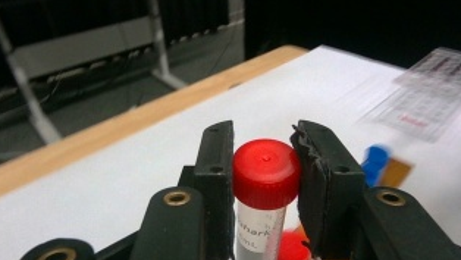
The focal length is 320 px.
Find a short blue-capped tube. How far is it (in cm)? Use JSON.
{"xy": [378, 154], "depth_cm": 23.6}
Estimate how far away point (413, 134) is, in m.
0.458
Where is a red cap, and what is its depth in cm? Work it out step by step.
Location: (266, 163)
Edge pixels: (267, 140), (267, 209)
Span in pixels = 209 - 140 = 69 px
Real span ~ 2.2 cm
Depth = focal length * real span / span in pixels = 320 * 2.2 / 69 = 10.2 cm
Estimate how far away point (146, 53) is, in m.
2.369
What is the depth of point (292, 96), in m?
0.561
